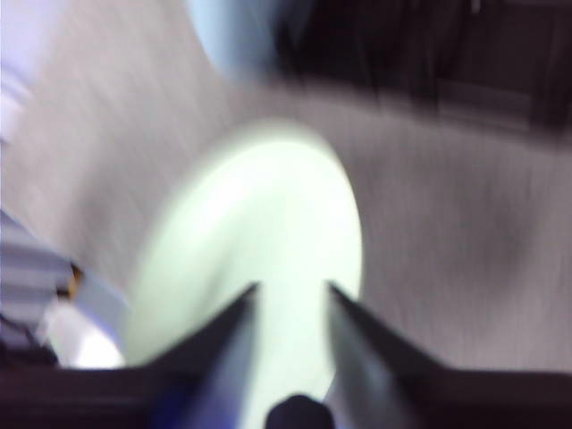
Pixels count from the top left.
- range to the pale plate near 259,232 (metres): 0.30
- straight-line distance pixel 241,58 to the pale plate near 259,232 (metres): 0.17
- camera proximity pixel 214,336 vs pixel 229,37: pixel 214,336
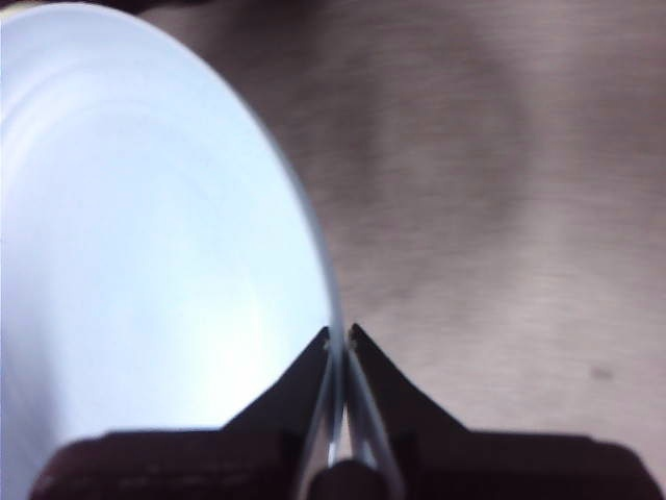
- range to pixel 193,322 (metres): 0.17
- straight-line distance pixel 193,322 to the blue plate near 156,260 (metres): 0.03
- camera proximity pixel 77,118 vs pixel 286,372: pixel 286,372
